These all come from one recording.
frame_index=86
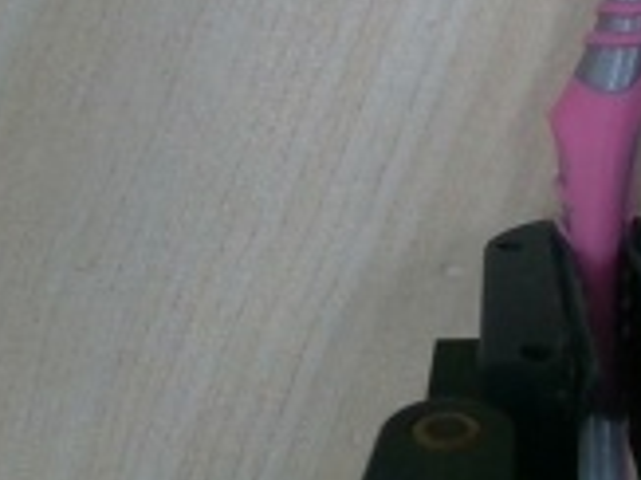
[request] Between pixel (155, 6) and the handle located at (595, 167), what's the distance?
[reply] As the crow flies, pixel (155, 6) to the handle located at (595, 167) is 6.2 centimetres.
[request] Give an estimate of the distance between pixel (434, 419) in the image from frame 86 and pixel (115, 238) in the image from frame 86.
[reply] The Euclidean distance from pixel (434, 419) in the image from frame 86 to pixel (115, 238) in the image from frame 86 measures 6.5 centimetres.
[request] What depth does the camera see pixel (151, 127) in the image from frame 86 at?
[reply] Measured from the camera, pixel (151, 127) in the image from frame 86 is 11.9 centimetres away.
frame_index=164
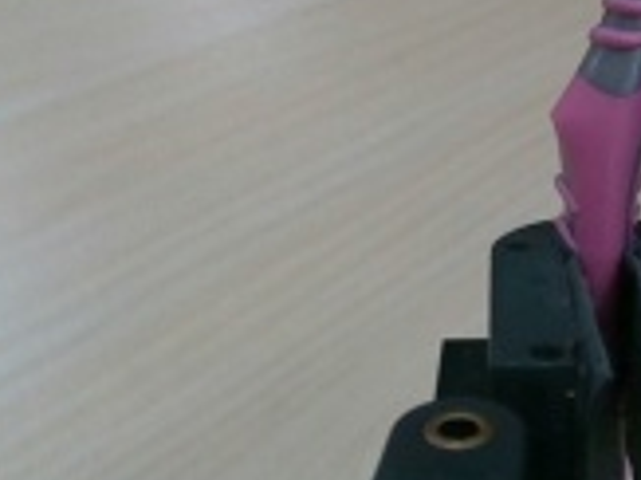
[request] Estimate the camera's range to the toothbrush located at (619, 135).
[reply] In camera coordinates, the toothbrush located at (619, 135) has a depth of 8.3 centimetres.
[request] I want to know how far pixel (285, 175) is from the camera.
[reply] Looking through the camera, pixel (285, 175) is about 34.0 centimetres away.
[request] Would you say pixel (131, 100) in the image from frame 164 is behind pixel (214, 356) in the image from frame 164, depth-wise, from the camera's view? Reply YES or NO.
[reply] YES.
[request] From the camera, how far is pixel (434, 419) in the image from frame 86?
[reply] Pixel (434, 419) in the image from frame 86 sits 7.0 centimetres from the camera.
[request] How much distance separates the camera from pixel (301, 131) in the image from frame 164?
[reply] The estimated depth of pixel (301, 131) in the image from frame 164 from the camera is 35.9 centimetres.
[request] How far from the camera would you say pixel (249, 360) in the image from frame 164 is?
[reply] Seen from the camera, pixel (249, 360) in the image from frame 164 lies at a depth of 27.6 centimetres.
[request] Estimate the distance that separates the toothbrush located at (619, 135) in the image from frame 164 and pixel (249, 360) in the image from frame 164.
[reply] The vector from the toothbrush located at (619, 135) in the image from frame 164 to pixel (249, 360) in the image from frame 164 has a length of 20.5 centimetres.
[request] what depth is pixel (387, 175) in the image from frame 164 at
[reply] Pixel (387, 175) in the image from frame 164 lies at roughly 33.7 centimetres from the camera.
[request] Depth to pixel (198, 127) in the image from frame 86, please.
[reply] The distance from the camera to pixel (198, 127) in the image from frame 86 is 11.8 centimetres.
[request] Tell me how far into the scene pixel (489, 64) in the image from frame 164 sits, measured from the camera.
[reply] The estimated depth of pixel (489, 64) in the image from frame 164 from the camera is 39.1 centimetres.
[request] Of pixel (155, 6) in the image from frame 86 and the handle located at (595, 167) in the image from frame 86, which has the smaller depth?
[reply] In the depth comparison of pixel (155, 6) in the image from frame 86 and the handle located at (595, 167) in the image from frame 86, the closer one is the handle located at (595, 167) in the image from frame 86.
